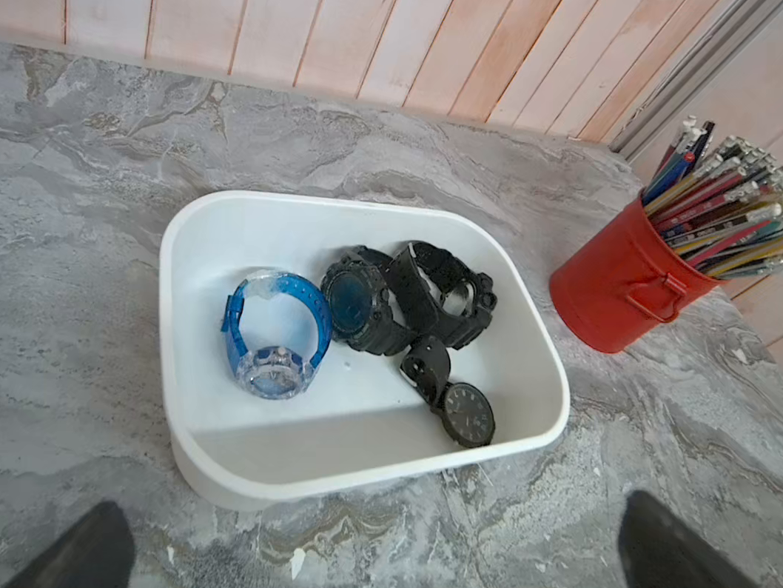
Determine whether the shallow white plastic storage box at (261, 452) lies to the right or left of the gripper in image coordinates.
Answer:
left
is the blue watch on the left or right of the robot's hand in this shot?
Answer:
left
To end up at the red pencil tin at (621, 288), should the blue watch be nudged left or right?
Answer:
right
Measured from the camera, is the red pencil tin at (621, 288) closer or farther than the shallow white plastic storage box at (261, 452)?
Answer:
farther
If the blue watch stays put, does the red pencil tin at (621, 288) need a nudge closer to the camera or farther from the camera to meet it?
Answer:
closer
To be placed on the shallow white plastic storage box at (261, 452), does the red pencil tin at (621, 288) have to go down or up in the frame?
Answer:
down
